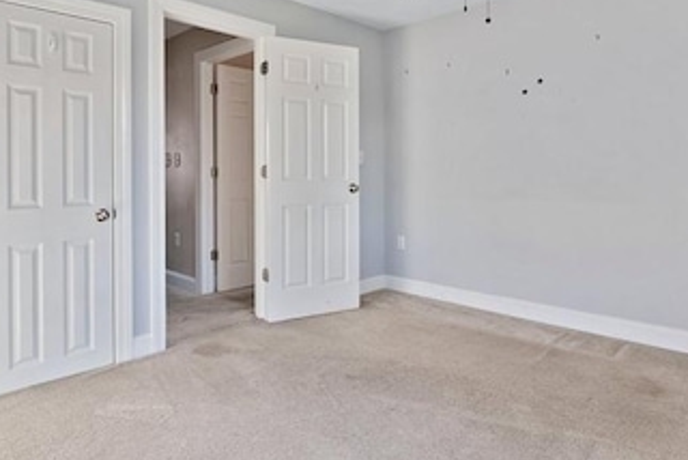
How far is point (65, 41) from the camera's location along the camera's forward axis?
261 cm

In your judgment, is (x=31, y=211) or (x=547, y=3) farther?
(x=547, y=3)

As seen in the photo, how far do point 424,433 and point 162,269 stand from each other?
5.76 feet

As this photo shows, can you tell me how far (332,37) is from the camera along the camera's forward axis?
4182mm

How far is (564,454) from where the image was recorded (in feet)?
7.09

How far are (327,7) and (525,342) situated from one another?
9.03ft

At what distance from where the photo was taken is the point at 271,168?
373cm

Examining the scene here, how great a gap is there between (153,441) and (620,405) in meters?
2.03

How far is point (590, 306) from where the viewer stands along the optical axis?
367 cm

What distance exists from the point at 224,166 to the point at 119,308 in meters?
2.10

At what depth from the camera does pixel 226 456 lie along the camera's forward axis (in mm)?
2088

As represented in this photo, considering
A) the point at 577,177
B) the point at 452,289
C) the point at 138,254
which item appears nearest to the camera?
the point at 138,254

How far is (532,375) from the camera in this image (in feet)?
9.61

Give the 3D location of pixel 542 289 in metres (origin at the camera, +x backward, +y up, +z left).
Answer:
(-3.90, -0.38, -1.38)

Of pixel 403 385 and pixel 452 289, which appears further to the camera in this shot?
pixel 452 289

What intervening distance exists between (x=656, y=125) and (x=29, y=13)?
11.6 ft

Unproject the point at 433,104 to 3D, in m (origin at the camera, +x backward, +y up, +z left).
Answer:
(-4.39, 1.06, -0.73)

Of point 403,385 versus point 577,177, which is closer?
point 403,385

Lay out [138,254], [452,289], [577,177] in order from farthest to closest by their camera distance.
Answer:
[452,289], [577,177], [138,254]

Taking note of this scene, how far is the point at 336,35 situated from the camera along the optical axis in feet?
13.8

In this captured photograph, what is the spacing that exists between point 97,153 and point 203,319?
1.51 meters

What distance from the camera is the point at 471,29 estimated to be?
13.3 feet

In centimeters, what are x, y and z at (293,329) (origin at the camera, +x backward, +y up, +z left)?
(-364, -63, 34)
